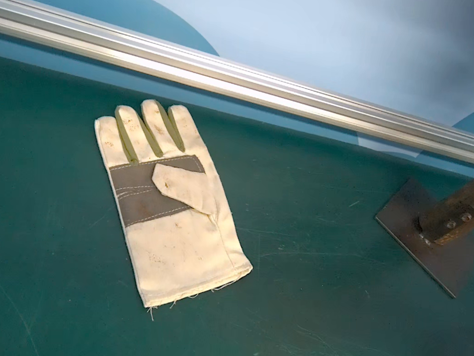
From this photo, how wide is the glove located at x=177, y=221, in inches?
5.0 inches
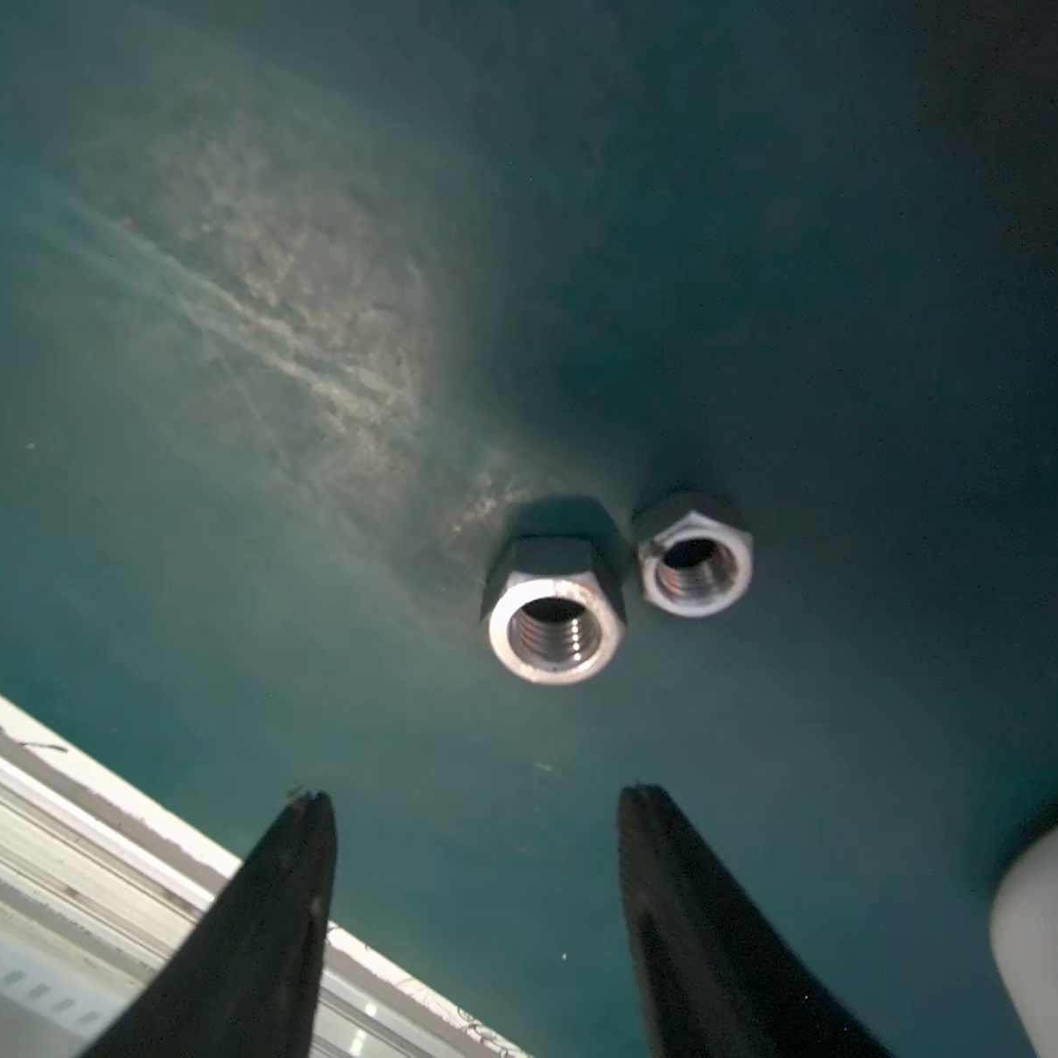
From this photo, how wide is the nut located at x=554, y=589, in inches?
0.9 inches
